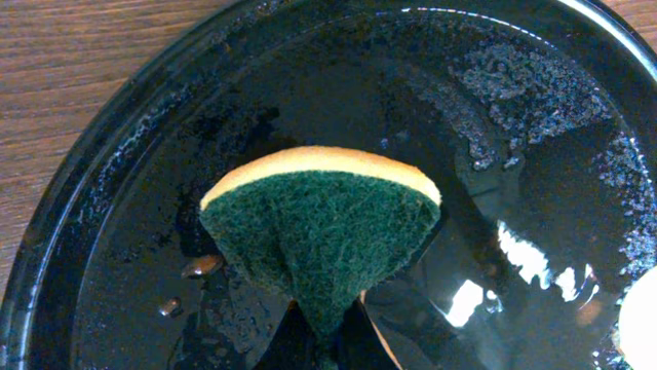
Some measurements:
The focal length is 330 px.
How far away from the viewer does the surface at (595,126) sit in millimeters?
183 mm
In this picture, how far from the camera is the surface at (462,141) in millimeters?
164 mm
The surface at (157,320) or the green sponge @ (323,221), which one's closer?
the green sponge @ (323,221)
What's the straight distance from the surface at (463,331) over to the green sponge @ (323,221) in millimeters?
143 mm
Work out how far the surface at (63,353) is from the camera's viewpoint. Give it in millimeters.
132 mm
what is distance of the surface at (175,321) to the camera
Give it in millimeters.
146 mm
